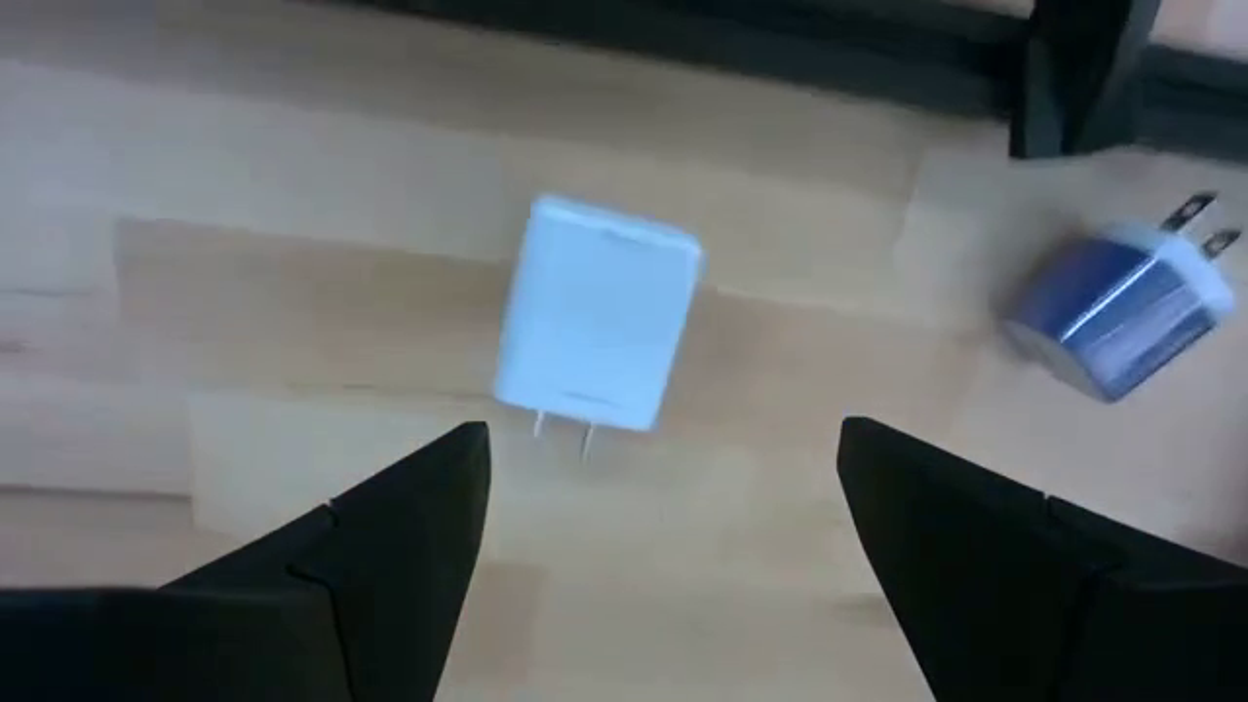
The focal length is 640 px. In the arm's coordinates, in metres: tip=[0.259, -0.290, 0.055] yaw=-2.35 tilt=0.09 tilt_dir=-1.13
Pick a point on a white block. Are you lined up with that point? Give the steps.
White block: pixel (593, 342)
Spot straight below the gripper: (664, 388)
Offset right in the image ≈ -0.015 m
Offset up in the image ≈ 0.011 m
Image right, in the arm's axes = (cos(yaw), sin(yaw)) = (cos(-2.35), sin(-2.35)) = (-0.703, -0.711)
Image up, in the arm's axes = (-sin(yaw), cos(yaw)) = (0.711, -0.703)
Move = offset right * image right + offset up * image up = -0.015 * (-0.703, -0.711) + 0.011 * (0.711, -0.703) = (0.018, 0.003) m
New position = tip + move = (0.259, -0.290) + (0.018, 0.003) = (0.277, -0.287) m
Length of the move = sqrt(0.018^2 + 0.003^2) = 0.018 m
Lined up (within 0.02 m)? 0.018 < 0.02, so yes
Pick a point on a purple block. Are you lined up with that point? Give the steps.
Purple block: pixel (1128, 311)
Spot straight below the gripper: (664, 388)
Offset right in the image ≈ 0.108 m
Offset up in the image ≈ 0.016 m
Image right, in the arm's axes = (cos(yaw), sin(yaw)) = (cos(-2.35), sin(-2.35)) = (-0.703, -0.711)
Image up, in the arm's axes = (-sin(yaw), cos(yaw)) = (0.711, -0.703)
Move = offset right * image right + offset up * image up = 0.108 * (-0.703, -0.711) + 0.016 * (0.711, -0.703) = (-0.065, -0.088) m
New position = tip + move = (0.259, -0.290) + (-0.065, -0.088) = (0.194, -0.378) m
Length of the move = sqrt((-0.065)^2 + (-0.088)^2) = 0.109 m
Lined up (within 0.02 m)? 0.109 >= 0.02, so no
